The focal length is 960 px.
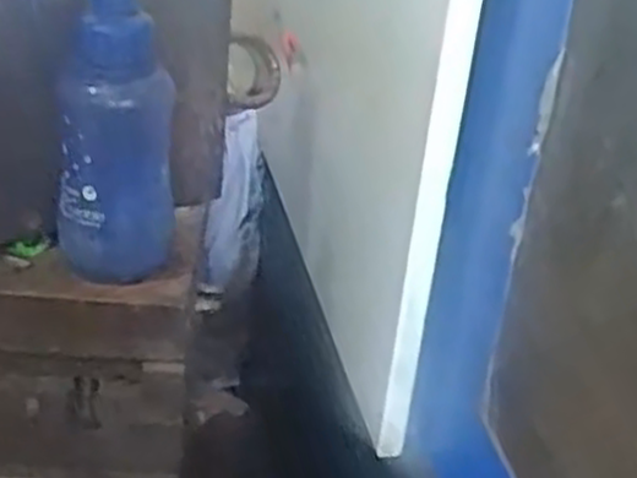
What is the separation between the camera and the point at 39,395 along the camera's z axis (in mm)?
848

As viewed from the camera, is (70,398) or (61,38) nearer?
(61,38)

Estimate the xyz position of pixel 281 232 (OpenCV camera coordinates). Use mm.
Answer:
(-66, -12, 1694)

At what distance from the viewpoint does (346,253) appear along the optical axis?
3.370 feet

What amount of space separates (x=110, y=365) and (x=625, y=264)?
1.627 ft

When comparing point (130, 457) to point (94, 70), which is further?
point (130, 457)

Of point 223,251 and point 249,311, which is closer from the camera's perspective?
point 223,251

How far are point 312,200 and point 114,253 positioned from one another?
11.93 inches

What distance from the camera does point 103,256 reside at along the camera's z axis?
0.827m

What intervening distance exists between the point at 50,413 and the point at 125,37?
34.6 centimetres

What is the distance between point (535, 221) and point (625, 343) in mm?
115

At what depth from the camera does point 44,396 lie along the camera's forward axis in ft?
2.784

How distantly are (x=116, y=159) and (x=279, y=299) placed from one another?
3.563 ft

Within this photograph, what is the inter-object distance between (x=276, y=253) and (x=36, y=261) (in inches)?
36.71

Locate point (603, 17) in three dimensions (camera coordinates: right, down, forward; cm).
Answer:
(15.1, -11.7, 51.2)

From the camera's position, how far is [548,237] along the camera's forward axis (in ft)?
1.878

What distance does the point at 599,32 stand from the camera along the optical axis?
51.7 centimetres

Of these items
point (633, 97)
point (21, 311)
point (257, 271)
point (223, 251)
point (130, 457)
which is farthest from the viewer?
point (257, 271)

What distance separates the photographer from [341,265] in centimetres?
103.1

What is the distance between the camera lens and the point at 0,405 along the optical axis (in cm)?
85.1

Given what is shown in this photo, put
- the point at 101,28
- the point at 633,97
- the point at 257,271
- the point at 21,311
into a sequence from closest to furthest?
the point at 633,97, the point at 101,28, the point at 21,311, the point at 257,271

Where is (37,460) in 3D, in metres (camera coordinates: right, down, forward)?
(-0.261, 0.205, 0.882)

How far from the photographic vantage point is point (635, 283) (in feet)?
1.573
